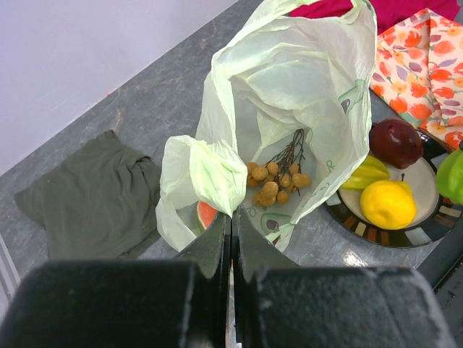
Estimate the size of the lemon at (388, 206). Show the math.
True span ≈ 7.4 cm
Edges: (388, 180), (388, 229)
Apparent span = 229 - 180 = 49 px
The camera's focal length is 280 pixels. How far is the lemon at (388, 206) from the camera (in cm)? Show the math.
Depth = focal length · true span / apparent span = 280 · 7.4 / 49 = 42.3 cm
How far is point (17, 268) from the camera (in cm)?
52.7
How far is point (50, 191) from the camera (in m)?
0.545
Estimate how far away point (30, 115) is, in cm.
60.0
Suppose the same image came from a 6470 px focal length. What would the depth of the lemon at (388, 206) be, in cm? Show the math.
Depth = focal length · true span / apparent span = 6470 · 7.4 / 49 = 977.1 cm
